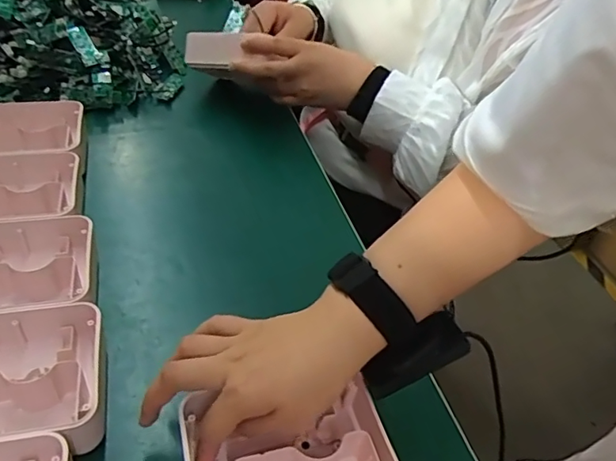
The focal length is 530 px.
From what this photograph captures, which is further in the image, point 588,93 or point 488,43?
point 488,43

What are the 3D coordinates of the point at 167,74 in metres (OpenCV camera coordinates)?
(-0.195, -0.216, 0.716)

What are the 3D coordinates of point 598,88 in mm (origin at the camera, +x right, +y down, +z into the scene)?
(124, -61, 233)

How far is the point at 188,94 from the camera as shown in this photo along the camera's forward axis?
0.704 meters

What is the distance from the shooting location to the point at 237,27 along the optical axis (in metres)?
0.688

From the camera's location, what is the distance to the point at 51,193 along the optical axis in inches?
18.65

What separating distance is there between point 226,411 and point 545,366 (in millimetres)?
1329

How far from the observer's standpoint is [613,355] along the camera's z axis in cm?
141.3

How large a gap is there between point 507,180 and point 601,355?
134.8 cm

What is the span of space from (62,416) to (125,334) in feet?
0.257

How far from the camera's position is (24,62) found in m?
0.608

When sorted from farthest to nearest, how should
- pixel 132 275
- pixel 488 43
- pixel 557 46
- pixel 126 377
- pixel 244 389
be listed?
1. pixel 488 43
2. pixel 132 275
3. pixel 126 377
4. pixel 244 389
5. pixel 557 46

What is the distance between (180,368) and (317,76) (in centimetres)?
41.8

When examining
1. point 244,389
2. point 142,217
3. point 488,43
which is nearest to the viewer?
point 244,389

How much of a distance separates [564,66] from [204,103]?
0.552 metres

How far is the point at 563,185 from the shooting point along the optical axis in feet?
0.951

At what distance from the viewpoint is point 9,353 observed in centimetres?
38.2

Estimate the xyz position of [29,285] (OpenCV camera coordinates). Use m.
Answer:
(-0.223, 0.044, 0.412)

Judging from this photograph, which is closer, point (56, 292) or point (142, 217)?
point (56, 292)

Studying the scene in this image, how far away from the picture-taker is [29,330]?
1.249 feet

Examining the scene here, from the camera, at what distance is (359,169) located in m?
0.784

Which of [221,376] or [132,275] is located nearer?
[221,376]

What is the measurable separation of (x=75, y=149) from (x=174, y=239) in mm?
135
